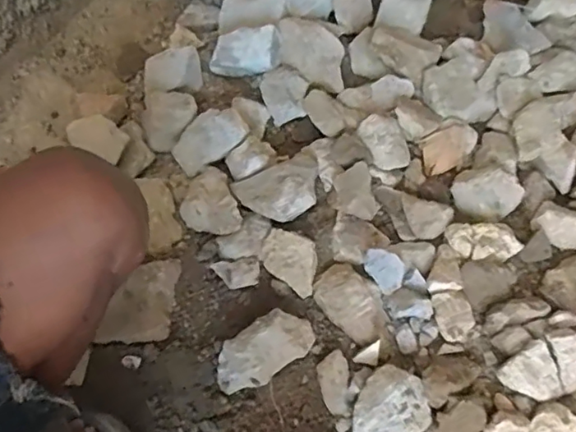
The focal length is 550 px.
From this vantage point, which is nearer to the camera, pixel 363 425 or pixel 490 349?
pixel 363 425

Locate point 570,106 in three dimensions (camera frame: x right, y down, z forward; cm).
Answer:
(41.6, -16.2, 81.2)

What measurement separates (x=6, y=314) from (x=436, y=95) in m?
0.688

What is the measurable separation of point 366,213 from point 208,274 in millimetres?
223

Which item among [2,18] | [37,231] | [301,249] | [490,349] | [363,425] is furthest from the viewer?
[2,18]

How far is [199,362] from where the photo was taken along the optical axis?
654 mm

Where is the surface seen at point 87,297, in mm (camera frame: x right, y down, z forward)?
(-143, 58, 392)

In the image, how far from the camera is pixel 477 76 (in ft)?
2.872

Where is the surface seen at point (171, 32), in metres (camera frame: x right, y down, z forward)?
(-0.212, -0.333, 0.999)

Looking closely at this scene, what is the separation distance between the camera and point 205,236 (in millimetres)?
763

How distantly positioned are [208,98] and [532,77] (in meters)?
0.521

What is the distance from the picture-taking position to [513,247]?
69.2cm

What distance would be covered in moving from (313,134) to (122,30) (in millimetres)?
437

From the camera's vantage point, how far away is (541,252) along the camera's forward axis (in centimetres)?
70.1

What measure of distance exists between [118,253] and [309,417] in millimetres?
343

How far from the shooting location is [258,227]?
2.426 ft

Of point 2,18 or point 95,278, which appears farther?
point 2,18

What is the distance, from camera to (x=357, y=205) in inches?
28.22

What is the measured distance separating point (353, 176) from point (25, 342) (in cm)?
48.1

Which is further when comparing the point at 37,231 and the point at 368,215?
the point at 368,215

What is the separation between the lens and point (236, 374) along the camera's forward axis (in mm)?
631

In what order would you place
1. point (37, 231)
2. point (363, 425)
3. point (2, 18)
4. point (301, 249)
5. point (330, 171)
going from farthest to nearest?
point (2, 18)
point (330, 171)
point (301, 249)
point (363, 425)
point (37, 231)

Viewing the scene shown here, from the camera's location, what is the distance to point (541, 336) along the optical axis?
63.1 centimetres
